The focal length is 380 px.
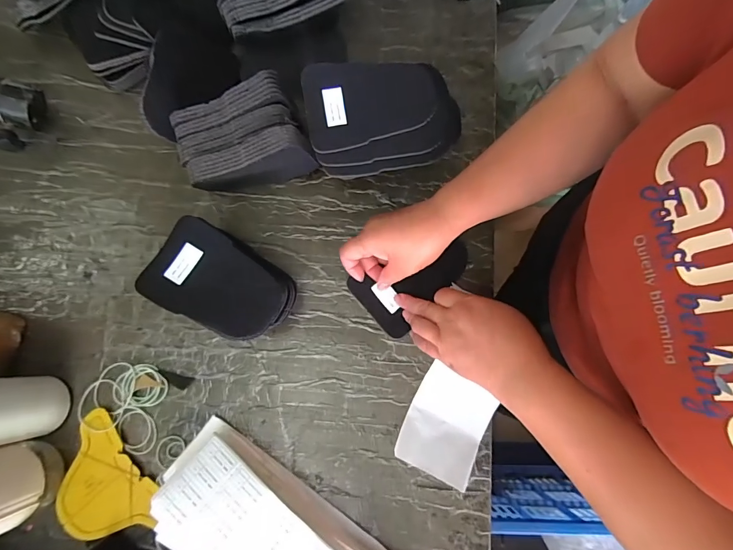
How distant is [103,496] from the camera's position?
0.400 meters

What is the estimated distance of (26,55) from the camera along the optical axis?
1.693 ft

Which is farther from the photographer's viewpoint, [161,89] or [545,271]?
[545,271]

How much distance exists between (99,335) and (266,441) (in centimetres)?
23.5

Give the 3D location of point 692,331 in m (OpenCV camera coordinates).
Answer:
(0.176, 0.031, 0.204)

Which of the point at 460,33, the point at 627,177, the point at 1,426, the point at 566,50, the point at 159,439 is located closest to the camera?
the point at 627,177

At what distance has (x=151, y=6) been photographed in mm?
472

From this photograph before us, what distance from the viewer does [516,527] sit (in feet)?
1.844

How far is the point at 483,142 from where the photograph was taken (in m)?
0.494

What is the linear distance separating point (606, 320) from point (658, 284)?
0.055 m

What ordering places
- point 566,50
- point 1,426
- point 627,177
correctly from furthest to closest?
point 566,50
point 1,426
point 627,177

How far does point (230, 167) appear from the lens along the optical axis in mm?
402

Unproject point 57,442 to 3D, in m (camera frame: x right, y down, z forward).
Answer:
(-0.346, 0.187, 0.423)

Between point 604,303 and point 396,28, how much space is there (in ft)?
1.554

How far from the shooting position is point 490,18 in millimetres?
537

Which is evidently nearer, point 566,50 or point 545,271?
point 545,271

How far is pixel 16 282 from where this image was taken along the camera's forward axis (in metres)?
0.455

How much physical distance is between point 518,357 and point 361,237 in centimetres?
18.8

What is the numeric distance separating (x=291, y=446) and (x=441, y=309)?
22.7 cm

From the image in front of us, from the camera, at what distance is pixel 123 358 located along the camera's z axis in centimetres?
44.1

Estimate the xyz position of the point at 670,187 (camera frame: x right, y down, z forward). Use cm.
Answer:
(17.1, -4.9, 21.3)

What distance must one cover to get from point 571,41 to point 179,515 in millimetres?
1017

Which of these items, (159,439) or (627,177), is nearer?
(627,177)
